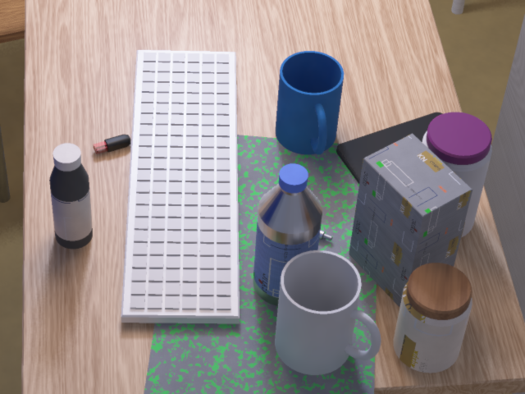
* **depth at the plug at (112, 144):** 1.64 m
* **spatial distance the mug at (320, 331) to the box at (406, 213):** 0.15 m
* **the box at (406, 213) camera distance:** 1.41 m
* **estimated depth of point (353, 297):** 1.38 m
* **depth of the bottle at (285, 229):** 1.41 m
